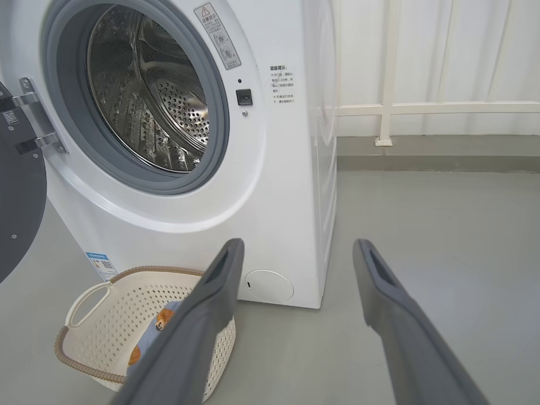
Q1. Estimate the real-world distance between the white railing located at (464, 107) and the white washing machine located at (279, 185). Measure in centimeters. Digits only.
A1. 96.7

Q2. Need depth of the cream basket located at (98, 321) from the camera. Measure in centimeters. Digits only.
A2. 54.0

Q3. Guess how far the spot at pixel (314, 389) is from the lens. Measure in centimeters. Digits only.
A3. 45.5

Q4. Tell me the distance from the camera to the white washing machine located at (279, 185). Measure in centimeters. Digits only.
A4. 42.5

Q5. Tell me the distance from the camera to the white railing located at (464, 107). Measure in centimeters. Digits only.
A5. 98.4

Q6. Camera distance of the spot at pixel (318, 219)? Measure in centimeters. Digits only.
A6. 47.5

